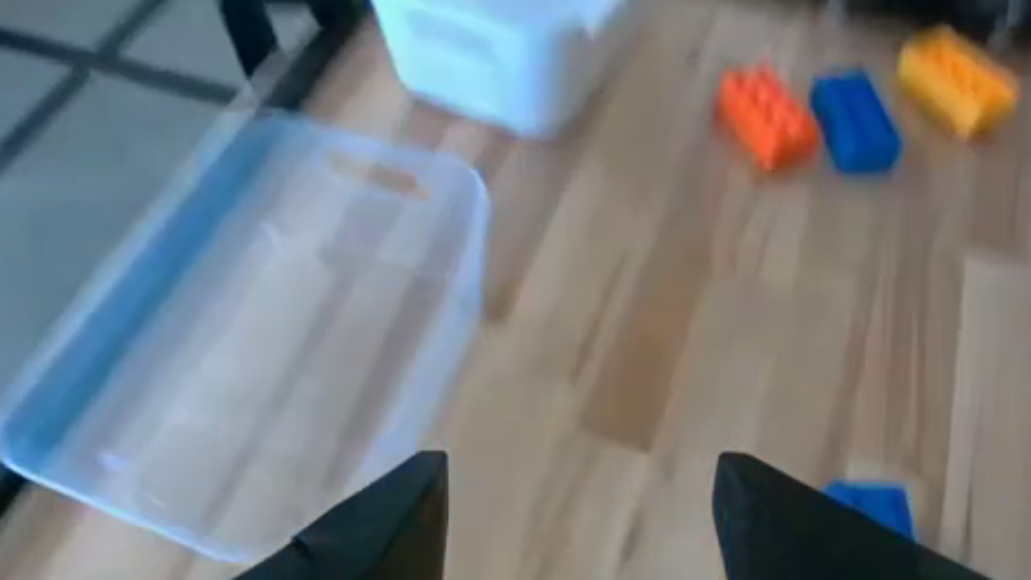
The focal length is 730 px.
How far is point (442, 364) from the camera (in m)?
0.362
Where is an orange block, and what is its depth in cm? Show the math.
Pixel: (768, 119)
Edges: (739, 137), (789, 95)
Size in the image = √((789 - 739)² + (137 - 95)²) = 65 px
Real size ≈ 3.7 cm
Distance = focal length · real size / size in the image = 730 · 3.7 / 65 = 41.6 cm
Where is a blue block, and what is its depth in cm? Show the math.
Pixel: (862, 134)
Edges: (824, 134), (885, 112)
Size in the image = √((885 - 824)² + (134 - 112)²) = 65 px
Real size ≈ 3.6 cm
Distance = focal length · real size / size in the image = 730 · 3.6 / 65 = 40.4 cm
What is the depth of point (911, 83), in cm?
45.0
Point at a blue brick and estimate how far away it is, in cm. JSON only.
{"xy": [882, 498], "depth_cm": 30.3}
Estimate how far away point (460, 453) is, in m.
0.340
